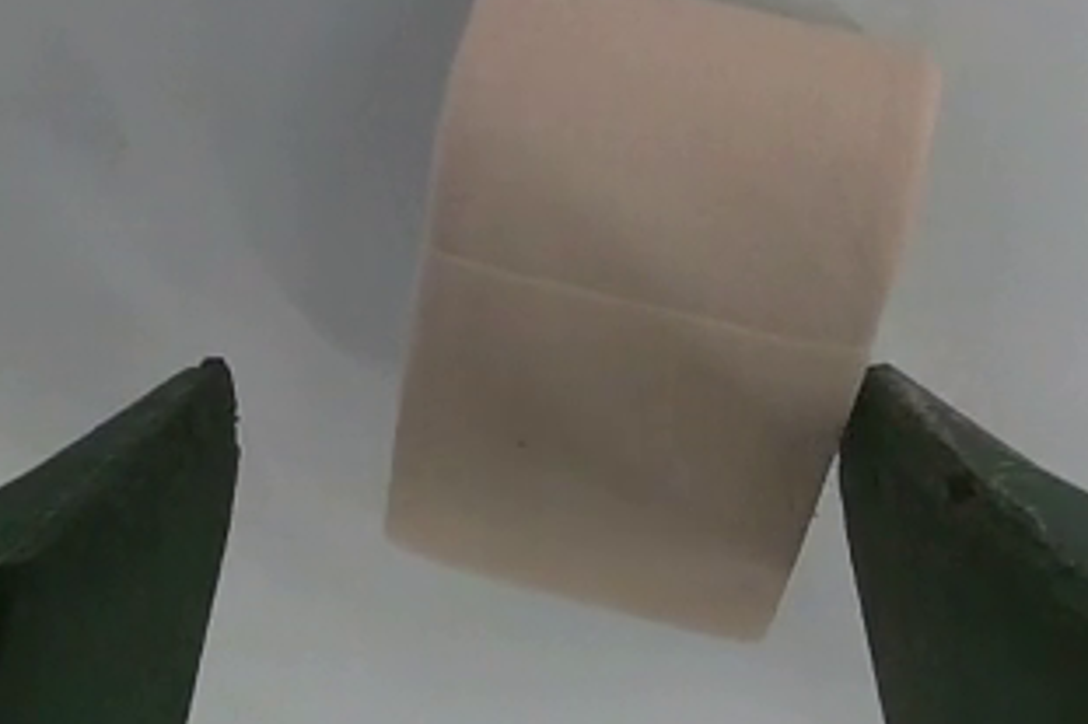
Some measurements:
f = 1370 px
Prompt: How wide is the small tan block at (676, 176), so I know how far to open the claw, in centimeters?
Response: Close to 4.3 cm.

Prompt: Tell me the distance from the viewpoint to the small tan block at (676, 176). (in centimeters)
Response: Estimated at 12.7 cm.

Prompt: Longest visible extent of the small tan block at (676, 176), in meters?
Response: That's around 0.064 m.

